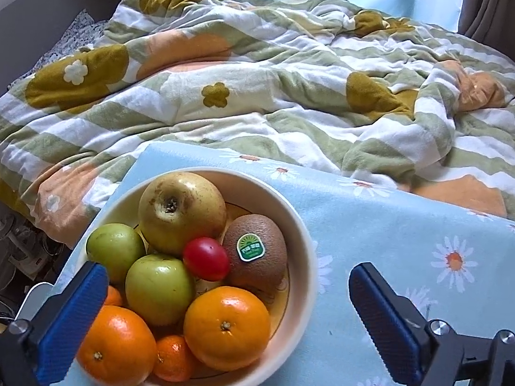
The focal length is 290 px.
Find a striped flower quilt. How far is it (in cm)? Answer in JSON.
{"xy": [272, 85], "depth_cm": 61.3}
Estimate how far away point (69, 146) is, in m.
0.659
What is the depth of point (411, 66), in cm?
62.4
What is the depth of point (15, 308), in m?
0.965
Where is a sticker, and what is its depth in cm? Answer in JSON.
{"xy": [256, 251], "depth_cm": 19.7}
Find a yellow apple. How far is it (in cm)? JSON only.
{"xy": [181, 211], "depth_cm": 20.6}
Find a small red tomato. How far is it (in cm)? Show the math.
Pixel: (205, 258)
Edges: (191, 240), (222, 280)
Span in the image = sqrt((222 - 191)^2 + (280 - 240)^2) = 51 px
True span ≈ 3.5 cm
Depth = focal length * true span / span in the image = 290 * 3.5 / 51 = 19.9 cm
